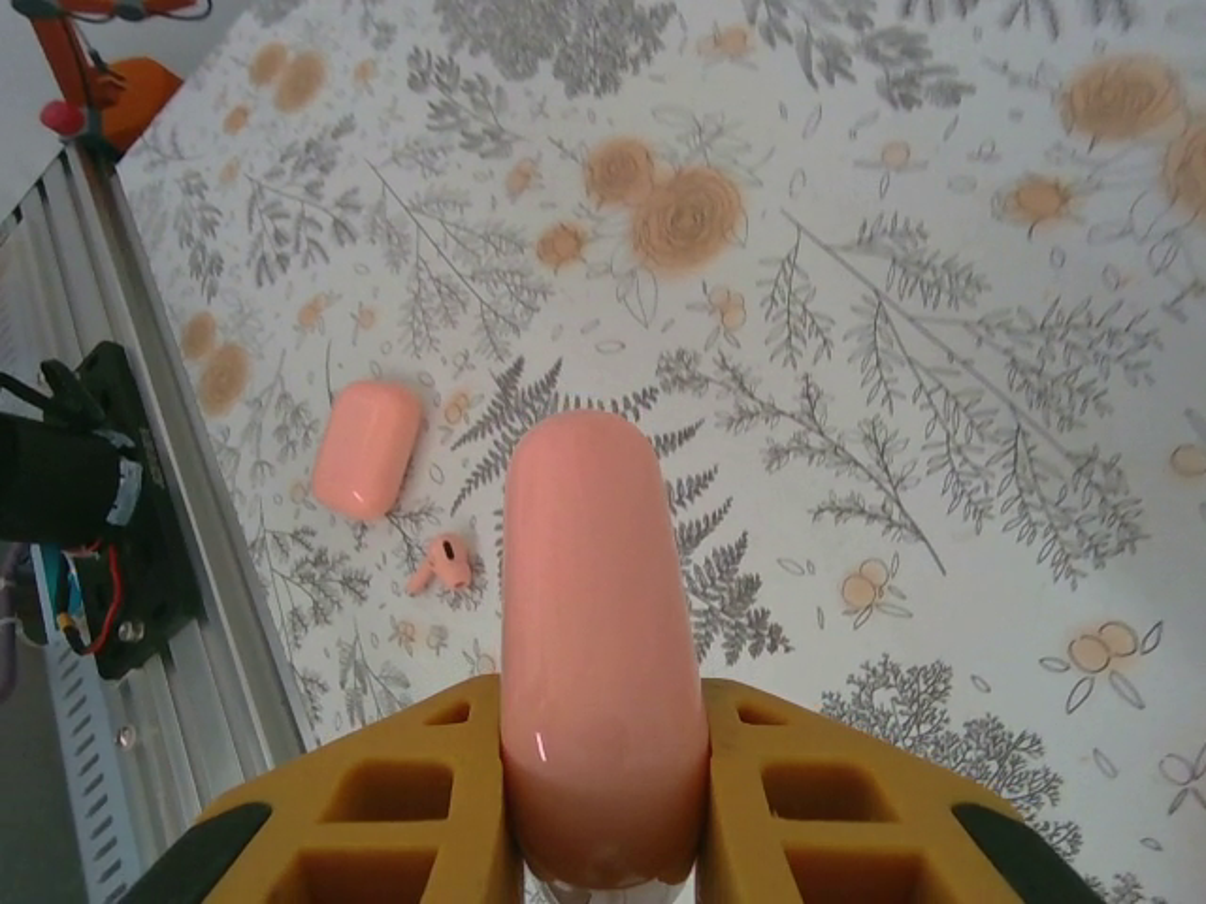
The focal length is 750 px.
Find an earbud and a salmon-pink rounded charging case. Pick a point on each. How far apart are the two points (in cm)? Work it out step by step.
Earbud: pixel (445, 564), depth ~ 28.8 cm
Salmon-pink rounded charging case: pixel (374, 422), depth ~ 31.2 cm
Gap across the image ~ 6.6 cm
Depth gap = 31.2 - 28.8 = 2.4 cm
Straight-line distance = sqrt(gap across the image**2 + depth gap**2) = sqrt(6.6**2 + 2.4**2) = 7.0 cm
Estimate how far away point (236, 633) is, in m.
0.352
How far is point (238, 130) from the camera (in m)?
0.451
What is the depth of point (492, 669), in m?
0.282
